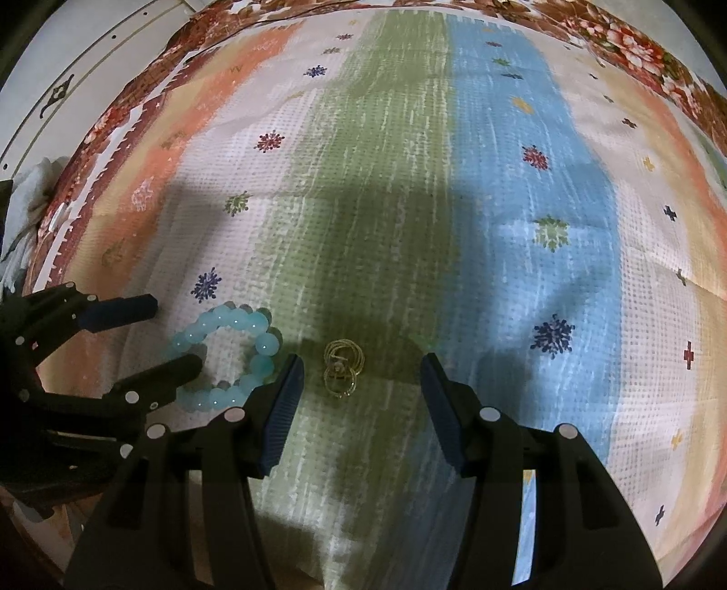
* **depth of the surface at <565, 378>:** 0.103 meters
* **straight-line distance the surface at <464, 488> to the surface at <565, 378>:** 0.070 meters
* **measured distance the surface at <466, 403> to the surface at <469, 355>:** 0.039 meters
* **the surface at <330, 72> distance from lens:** 0.207 meters
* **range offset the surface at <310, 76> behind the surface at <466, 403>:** 0.127 meters
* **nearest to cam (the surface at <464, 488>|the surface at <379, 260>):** the surface at <464, 488>
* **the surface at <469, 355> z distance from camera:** 0.118 meters
